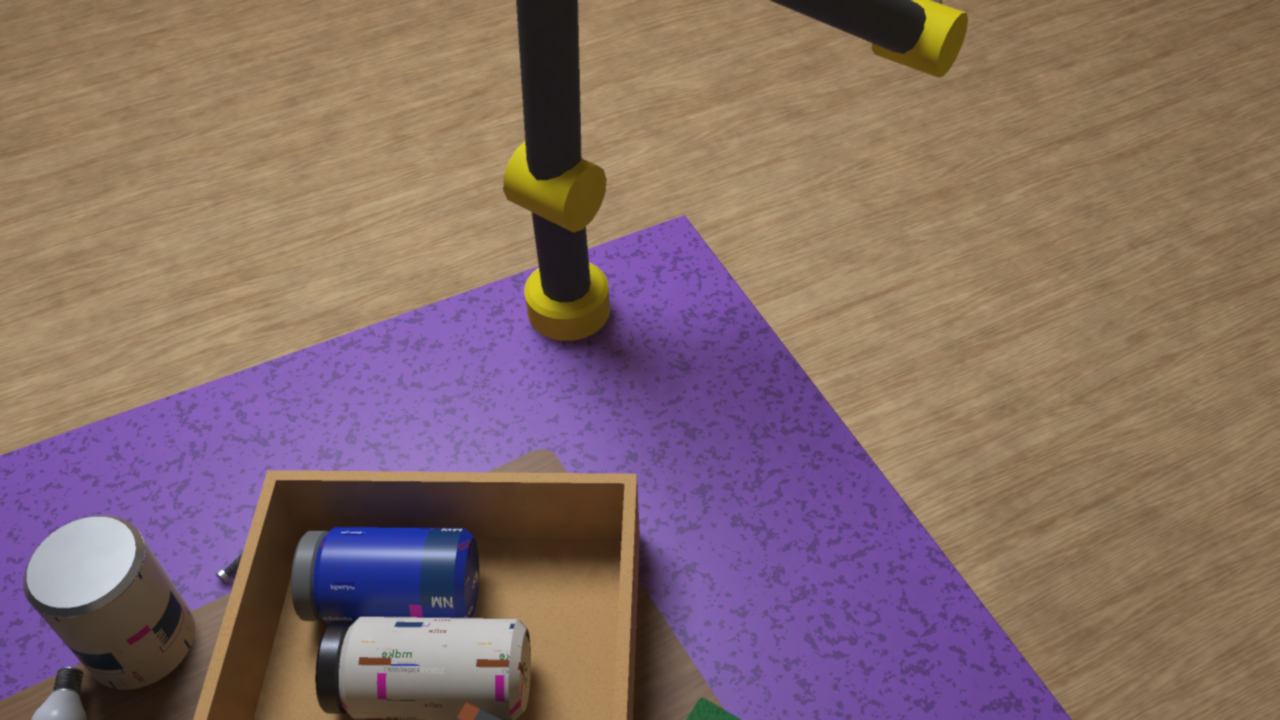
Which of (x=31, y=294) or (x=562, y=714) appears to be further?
(x=31, y=294)

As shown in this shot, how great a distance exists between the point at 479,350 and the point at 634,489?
0.822ft

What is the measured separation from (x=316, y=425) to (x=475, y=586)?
0.722 feet

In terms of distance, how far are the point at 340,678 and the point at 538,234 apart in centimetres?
37.2

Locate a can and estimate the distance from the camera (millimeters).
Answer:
[110, 601], 712 millimeters

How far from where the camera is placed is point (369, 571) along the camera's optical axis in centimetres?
76.6

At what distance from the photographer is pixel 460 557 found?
0.771 m

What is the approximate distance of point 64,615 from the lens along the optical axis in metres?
0.706

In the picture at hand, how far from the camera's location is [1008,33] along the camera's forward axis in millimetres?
2415

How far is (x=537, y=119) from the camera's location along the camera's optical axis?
0.833m

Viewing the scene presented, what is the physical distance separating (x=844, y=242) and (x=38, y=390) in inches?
53.30

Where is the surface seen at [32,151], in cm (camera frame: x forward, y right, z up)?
(225.1, -118.3, 40.6)

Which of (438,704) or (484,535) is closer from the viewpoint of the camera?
(438,704)

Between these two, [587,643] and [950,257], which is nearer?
[587,643]

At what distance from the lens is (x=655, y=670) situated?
0.786 m

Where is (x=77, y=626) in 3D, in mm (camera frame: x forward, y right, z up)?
(716, -348, -165)

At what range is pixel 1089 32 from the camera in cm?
240.9

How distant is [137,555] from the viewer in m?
0.730
